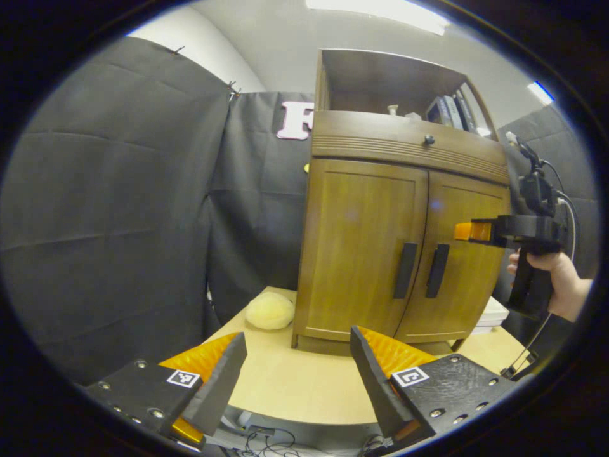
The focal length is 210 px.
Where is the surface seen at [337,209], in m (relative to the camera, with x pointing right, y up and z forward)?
(0.079, 0.051, 0.481)

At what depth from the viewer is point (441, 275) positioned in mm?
396

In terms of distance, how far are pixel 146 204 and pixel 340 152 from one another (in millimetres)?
756

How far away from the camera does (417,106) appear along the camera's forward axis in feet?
2.268

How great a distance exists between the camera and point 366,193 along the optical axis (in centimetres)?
46.3

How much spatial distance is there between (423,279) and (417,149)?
14.57 inches

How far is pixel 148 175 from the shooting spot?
0.623m

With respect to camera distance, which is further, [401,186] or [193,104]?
[193,104]

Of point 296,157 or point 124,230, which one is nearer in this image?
point 124,230

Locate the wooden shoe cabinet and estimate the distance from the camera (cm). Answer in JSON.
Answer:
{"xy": [398, 191], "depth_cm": 44.6}

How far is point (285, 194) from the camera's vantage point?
103.7 centimetres

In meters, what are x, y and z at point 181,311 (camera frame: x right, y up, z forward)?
(-0.619, -0.480, 0.807)

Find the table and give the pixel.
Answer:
[297, 386]

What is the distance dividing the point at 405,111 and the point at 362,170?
2.074ft

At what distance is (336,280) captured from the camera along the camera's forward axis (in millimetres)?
495

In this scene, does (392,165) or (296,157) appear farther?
(296,157)

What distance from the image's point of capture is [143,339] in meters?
0.551

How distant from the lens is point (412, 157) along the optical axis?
42.8cm

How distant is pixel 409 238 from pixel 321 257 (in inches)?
8.83
